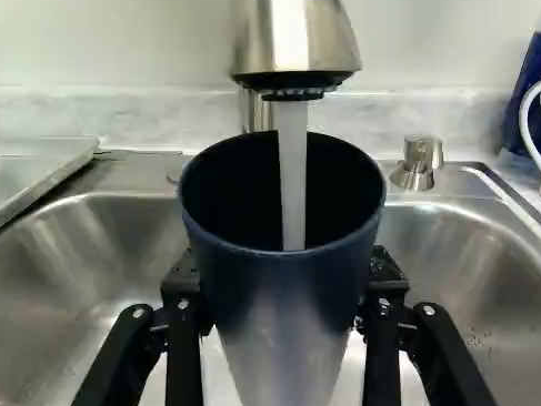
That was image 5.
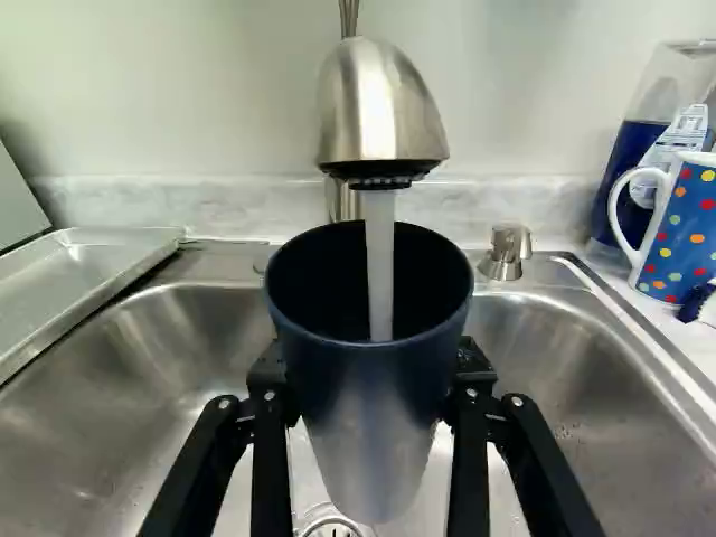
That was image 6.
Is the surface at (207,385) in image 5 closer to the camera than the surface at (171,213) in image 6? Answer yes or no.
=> yes
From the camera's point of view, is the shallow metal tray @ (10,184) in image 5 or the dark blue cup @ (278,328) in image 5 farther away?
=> the shallow metal tray
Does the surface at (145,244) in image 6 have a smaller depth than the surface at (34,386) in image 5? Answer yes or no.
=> no
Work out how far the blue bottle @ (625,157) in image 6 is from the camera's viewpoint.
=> 0.29 m
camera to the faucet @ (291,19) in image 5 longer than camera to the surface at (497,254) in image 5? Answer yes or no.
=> no
